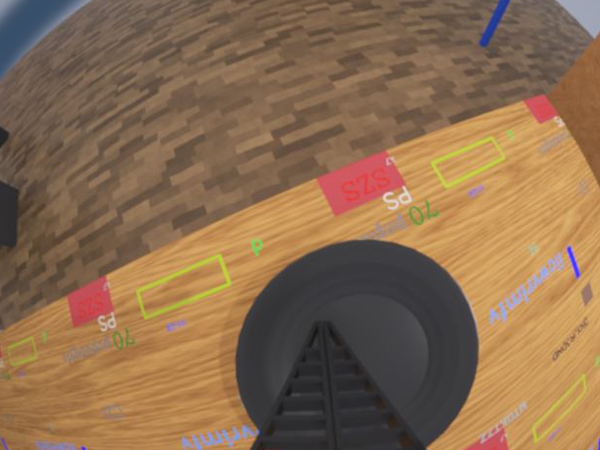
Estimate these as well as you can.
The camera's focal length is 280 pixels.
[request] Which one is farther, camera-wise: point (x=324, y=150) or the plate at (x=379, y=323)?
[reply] point (x=324, y=150)
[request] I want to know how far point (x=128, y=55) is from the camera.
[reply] 58.5 inches
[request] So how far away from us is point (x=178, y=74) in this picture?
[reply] 53.2 inches
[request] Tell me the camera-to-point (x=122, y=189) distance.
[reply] 46.3 inches
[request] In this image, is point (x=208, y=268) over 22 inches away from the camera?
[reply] no
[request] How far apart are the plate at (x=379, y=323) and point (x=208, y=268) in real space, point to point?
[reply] 7.0 inches
